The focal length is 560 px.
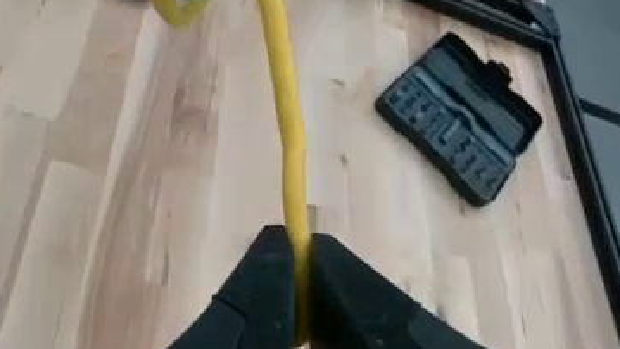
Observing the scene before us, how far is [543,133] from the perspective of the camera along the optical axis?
28.45 inches

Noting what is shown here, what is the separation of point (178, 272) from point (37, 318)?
0.106 m

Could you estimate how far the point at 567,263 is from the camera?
63.3 cm

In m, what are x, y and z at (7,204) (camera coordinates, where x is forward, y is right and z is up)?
(0.385, -0.220, -0.022)

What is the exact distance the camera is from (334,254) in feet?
0.308

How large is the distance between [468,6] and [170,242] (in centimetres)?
53.2

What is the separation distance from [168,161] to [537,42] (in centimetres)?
57.2

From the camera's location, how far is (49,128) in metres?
0.425

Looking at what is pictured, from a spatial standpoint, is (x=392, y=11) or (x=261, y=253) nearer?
(x=261, y=253)

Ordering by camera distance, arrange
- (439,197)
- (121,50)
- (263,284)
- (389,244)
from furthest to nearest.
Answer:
(439,197)
(389,244)
(121,50)
(263,284)

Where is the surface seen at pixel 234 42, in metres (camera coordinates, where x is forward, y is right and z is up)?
(0.557, -0.078, 0.134)

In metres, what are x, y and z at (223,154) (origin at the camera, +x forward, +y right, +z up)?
(0.491, -0.078, 0.018)

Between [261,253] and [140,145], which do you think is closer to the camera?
[261,253]

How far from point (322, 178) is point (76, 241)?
0.231m

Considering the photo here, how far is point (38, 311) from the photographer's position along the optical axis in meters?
0.364

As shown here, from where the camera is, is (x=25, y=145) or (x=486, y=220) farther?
(x=486, y=220)

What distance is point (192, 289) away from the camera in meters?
0.423

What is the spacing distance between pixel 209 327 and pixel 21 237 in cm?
36.9

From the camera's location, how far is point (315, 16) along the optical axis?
24.83 inches

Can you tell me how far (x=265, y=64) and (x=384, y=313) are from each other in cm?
50.9

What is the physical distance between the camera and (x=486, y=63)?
0.700 m

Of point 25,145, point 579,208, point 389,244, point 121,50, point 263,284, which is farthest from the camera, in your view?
point 579,208

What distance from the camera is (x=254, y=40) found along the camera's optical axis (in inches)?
22.53
